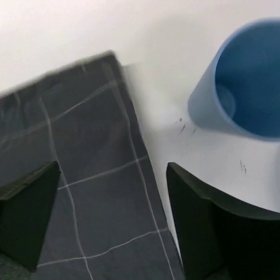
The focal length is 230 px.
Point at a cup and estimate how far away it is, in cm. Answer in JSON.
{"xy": [255, 82], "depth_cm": 22.6}
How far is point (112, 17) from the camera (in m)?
0.295
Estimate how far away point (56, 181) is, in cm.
14.3
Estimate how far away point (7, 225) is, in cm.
8.4
